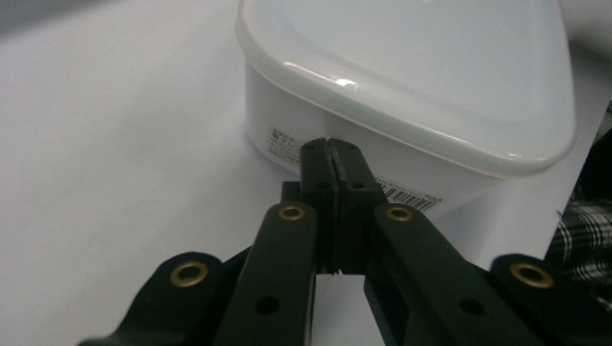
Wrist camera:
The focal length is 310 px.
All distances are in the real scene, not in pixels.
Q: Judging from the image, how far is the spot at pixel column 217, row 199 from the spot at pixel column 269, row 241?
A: ~3 inches
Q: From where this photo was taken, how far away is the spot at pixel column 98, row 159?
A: ~5 inches
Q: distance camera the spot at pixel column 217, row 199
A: ~5 inches
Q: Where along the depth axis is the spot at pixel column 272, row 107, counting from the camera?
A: ~4 inches
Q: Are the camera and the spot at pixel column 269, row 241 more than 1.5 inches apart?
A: Yes
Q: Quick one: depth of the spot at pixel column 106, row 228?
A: ~5 inches
